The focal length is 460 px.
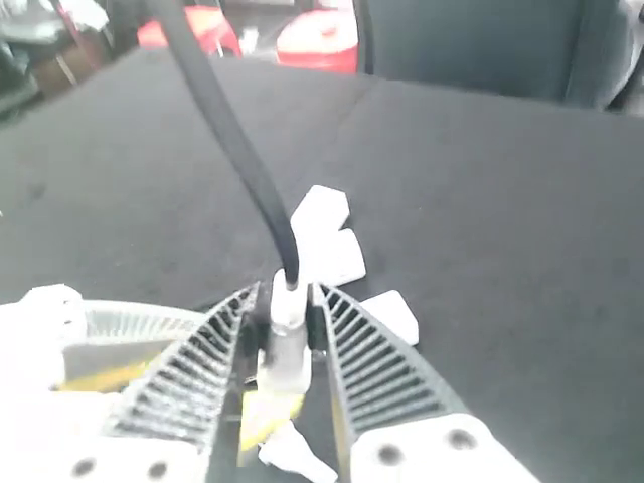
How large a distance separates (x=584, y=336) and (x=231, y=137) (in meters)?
0.249

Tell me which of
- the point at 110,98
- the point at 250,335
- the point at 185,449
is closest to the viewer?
the point at 185,449

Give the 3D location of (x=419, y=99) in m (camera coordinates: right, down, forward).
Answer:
(0.105, -0.138, 0.466)

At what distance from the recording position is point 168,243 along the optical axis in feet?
1.257

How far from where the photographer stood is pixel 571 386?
24.0cm

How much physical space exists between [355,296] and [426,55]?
1.599 feet

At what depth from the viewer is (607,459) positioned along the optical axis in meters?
0.213

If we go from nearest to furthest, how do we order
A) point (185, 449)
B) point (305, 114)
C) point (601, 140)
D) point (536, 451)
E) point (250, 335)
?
point (185, 449)
point (250, 335)
point (536, 451)
point (601, 140)
point (305, 114)

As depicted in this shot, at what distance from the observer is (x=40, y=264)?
0.398 metres

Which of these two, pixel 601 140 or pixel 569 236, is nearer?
pixel 569 236

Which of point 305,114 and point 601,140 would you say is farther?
point 305,114

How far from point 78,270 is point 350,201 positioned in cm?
23.3

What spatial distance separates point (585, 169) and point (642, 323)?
0.138 m

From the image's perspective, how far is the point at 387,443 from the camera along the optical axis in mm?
76

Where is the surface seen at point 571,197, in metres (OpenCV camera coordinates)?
(0.184, -0.027, 0.332)

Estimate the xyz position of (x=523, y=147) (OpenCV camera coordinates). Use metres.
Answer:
(0.173, -0.073, 0.382)

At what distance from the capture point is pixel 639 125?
1.216ft

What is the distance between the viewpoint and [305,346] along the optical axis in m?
0.122

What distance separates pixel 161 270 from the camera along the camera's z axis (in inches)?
14.24

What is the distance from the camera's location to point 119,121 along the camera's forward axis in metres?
0.564

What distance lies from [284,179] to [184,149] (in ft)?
0.451

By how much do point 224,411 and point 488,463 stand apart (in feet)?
0.152

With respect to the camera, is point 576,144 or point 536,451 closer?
point 536,451
